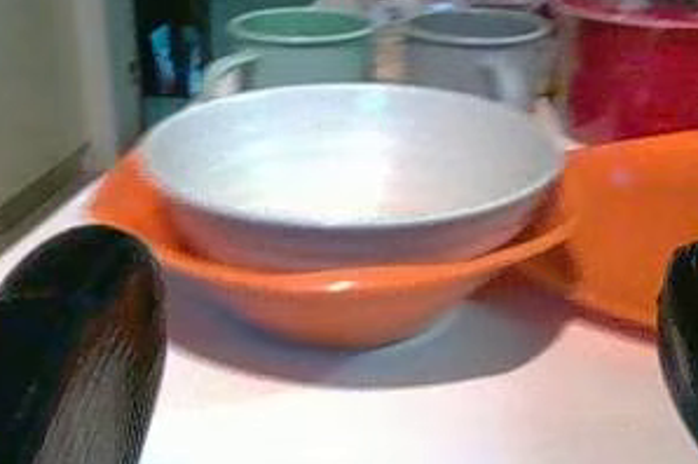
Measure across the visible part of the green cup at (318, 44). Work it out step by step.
True size ≈ 7.8 cm
Endpoints: (228, 54), (373, 39)
Size in pixels = √((373 − 228)² + (54 − 39)²) = 146 px
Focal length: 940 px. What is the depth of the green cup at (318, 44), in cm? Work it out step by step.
Depth = focal length × true size ÷ size in pixels = 940 × 7.8 ÷ 146 = 50.2 cm
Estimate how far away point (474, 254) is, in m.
0.310
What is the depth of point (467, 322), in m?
0.364
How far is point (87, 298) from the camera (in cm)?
8.2
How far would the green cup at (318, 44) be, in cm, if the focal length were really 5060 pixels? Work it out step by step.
Depth = focal length × true size ÷ size in pixels = 5060 × 7.8 ÷ 146 = 270.3 cm
